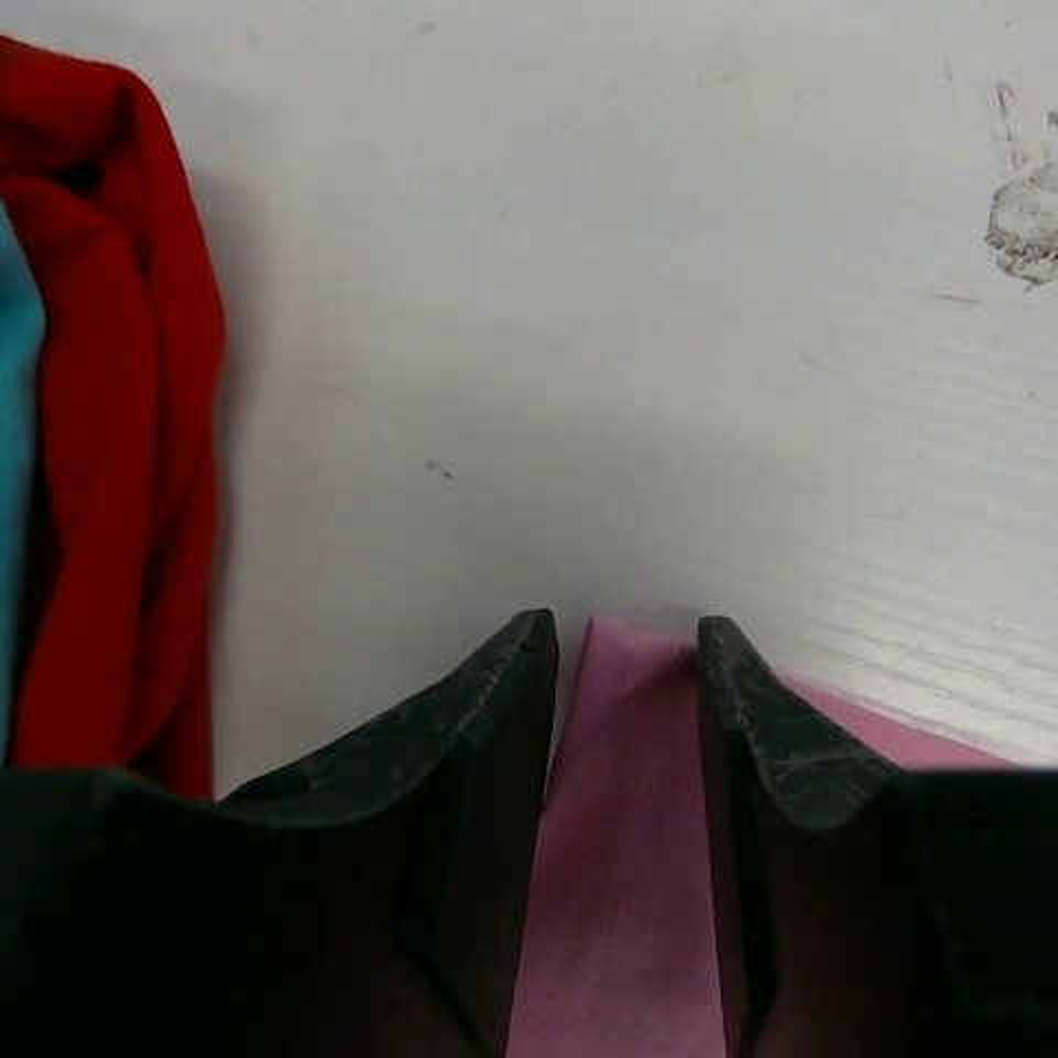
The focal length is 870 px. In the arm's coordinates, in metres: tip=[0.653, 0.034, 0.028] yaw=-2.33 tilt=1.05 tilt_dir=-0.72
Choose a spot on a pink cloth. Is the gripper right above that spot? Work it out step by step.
Pink cloth: pixel (618, 975)
Where the gripper would land: (624, 635)
Error right in the picture ≈ -0.002 m
Error up in the picture ≈ -0.058 m
Picture right, in the arm's axes = (cos(yaw), sin(yaw)) = (cos(-2.33), sin(-2.33)) = (-0.688, -0.725)
Picture up, in the arm's axes = (-sin(yaw), cos(yaw)) = (0.725, -0.688)
Move = error right * picture right + error up * picture up = -0.002 * (-0.688, -0.725) + (-0.058) * (0.725, -0.688) = (-0.041, 0.041) m
New position = tip + move = (0.653, 0.034) + (-0.041, 0.041) = (0.612, 0.075) m
Length of the move = sqrt((-0.041)^2 + 0.041^2) = 0.058 m
Lined up (within 0.02 m)? 0.058 >= 0.02, so no
